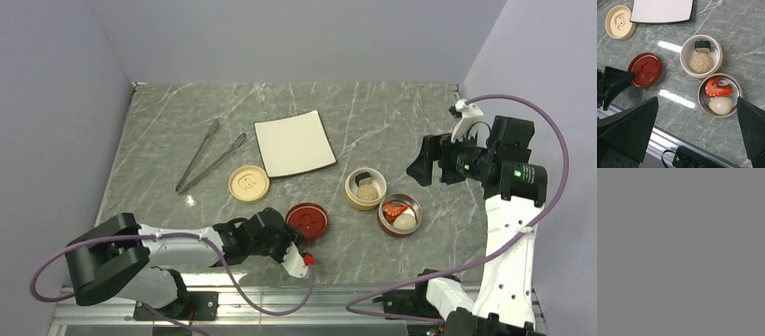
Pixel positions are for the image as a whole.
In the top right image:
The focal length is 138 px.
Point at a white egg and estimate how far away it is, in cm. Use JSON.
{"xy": [719, 105], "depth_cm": 35.8}
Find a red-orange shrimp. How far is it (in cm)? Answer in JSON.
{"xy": [712, 89], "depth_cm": 36.1}
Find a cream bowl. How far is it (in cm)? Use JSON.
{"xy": [717, 67], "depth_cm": 35.6}
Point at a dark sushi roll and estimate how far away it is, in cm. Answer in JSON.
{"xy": [702, 45], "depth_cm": 36.2}
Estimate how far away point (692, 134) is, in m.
0.423
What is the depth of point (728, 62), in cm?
39.9
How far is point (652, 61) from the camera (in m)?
0.440
